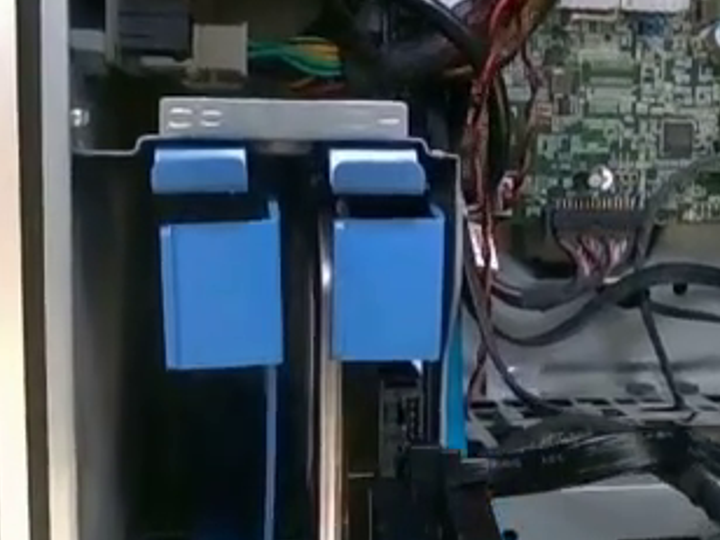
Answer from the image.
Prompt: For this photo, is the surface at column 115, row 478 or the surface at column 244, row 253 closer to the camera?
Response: the surface at column 244, row 253

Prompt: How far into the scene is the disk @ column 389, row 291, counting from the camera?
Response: about 6.7 in

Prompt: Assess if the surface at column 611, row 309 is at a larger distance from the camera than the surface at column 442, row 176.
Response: yes

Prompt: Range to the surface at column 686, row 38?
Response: about 12.2 in

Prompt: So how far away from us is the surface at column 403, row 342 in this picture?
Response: about 6.7 in

